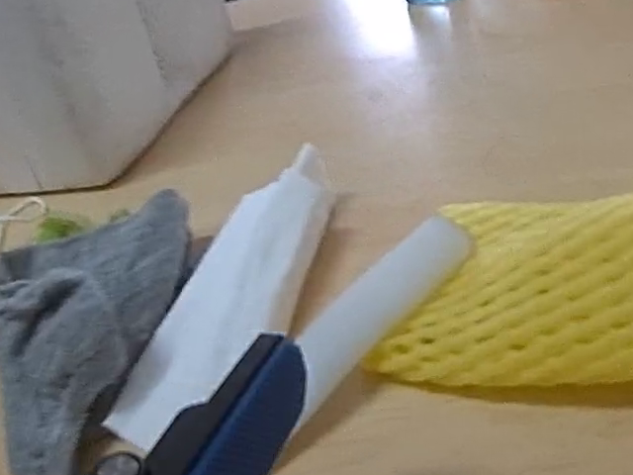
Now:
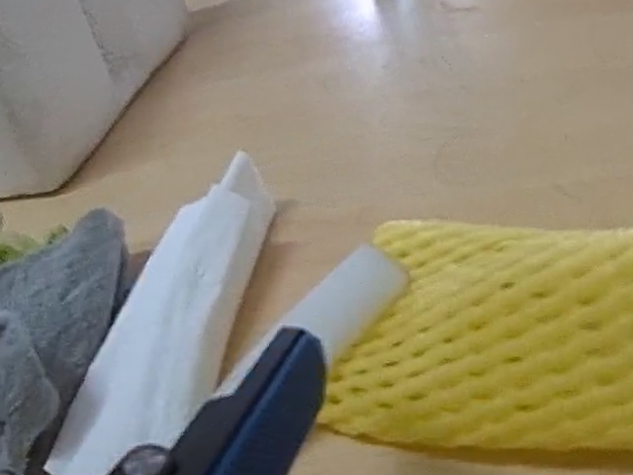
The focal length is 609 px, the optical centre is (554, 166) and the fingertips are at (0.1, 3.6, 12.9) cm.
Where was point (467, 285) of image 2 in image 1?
[531, 241]
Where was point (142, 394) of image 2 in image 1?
[213, 355]
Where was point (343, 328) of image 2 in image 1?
[410, 291]
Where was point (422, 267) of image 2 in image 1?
[483, 238]
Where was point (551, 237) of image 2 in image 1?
[604, 200]
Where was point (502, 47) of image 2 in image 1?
[538, 67]
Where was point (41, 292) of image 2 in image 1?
[109, 261]
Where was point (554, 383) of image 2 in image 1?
[610, 316]
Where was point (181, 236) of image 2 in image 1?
[252, 215]
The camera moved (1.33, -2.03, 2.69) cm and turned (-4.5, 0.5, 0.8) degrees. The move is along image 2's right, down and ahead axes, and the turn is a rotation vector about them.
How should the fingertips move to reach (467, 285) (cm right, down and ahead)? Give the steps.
In image 1: (531, 241)
Lens distortion: small
With the camera's turn undone = (531, 241) rotated by (4.5, -0.5, -0.8) degrees = (527, 193)
Parallax in y = 193 − 285 = -92 px
Pixels from centre = 193 − 166 = 27 px
Depth = (focal length × move down − pixels from centre × move ahead) / parallax = (609 × (-2.03) − 27 × 2.69) / (-92) = (-1236.27 − 72.63) / (-92) = -1308.9 / (-92) = 14.2 cm
Right of the camera = (x − centre x) × depth / focal length = (467 − 554) × 14.2 / 609 = -2.0 cm
Down from the camera = (y − centre y) × depth / focal length = (285 − 166) × 14.2 / 609 = 2.8 cm
Offset = (right, down, depth) − fingertips = (-2.0, 2.8, 14.2) − (0.1, 3.6, 12.9) = (-2.1, -0.8, 1.3) cm
Would the fingertips close on that exact spot? maybe
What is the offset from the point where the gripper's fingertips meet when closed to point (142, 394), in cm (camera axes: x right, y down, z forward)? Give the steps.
In image 1: (213, 355)
Lens distortion: too large to triangulate
Depth by eye ≈ 14.1 cm
Right of the camera ≈ -12.3 cm
Down from the camera ≈ 6.8 cm
Offset = (right, down, depth) − fingertips = (-12.3, 6.8, 14.1) − (0.1, 3.6, 12.9) = (-12.4, 3.2, 1.2) cm
Would the fingertips close on that exact spot? no
